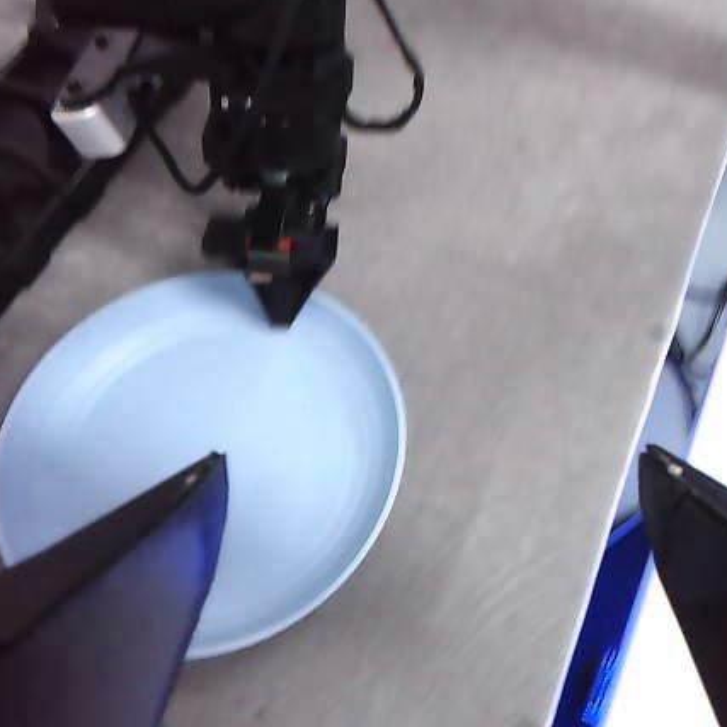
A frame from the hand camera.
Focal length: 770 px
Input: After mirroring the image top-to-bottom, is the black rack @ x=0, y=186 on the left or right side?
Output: left
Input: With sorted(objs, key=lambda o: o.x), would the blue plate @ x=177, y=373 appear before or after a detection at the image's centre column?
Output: before
